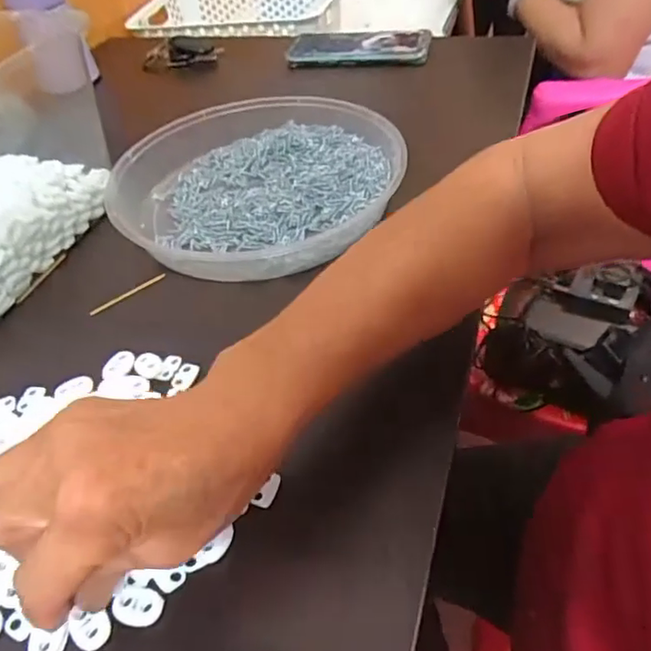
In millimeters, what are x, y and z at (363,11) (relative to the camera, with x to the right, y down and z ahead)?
(80, -663, 1192)

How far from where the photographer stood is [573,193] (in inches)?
10.82

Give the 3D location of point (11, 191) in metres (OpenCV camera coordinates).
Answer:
(-0.248, -0.106, 0.446)

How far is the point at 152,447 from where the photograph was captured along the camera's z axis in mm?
209

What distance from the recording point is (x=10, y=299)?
41.0cm

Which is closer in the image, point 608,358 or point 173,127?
point 173,127

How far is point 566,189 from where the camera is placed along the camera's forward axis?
10.86 inches

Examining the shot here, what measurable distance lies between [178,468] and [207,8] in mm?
1007

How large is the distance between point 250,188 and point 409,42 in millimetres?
319

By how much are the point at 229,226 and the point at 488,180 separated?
0.722ft

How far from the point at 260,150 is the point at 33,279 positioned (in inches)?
8.60

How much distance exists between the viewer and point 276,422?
0.744ft

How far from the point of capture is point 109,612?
0.25m

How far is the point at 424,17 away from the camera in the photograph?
4.167ft

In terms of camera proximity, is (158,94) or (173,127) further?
(158,94)

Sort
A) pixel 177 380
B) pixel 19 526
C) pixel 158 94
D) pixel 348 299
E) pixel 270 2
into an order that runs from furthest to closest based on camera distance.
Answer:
pixel 270 2 > pixel 158 94 > pixel 177 380 > pixel 348 299 > pixel 19 526

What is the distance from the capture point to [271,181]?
48.9 centimetres

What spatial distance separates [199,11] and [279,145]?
25.46 inches

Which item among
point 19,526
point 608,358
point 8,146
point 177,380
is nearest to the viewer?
point 19,526

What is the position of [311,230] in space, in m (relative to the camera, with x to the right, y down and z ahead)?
(-0.011, -0.073, 0.431)

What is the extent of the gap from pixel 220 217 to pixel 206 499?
285 mm

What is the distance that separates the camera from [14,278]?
40.7 cm

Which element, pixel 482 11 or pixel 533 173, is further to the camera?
pixel 482 11
